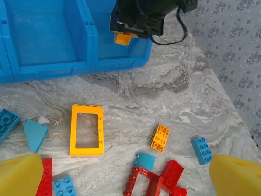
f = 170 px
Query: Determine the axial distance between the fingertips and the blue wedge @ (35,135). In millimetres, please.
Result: ~174 millimetres
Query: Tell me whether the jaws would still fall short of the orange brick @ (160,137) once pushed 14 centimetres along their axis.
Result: yep
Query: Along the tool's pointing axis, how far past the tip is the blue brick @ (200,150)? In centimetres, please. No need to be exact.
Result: ~27 centimetres
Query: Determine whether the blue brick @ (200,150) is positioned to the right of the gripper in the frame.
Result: yep
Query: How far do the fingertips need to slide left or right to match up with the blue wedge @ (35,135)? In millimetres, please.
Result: left by 159 millimetres
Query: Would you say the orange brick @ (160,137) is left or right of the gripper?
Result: right
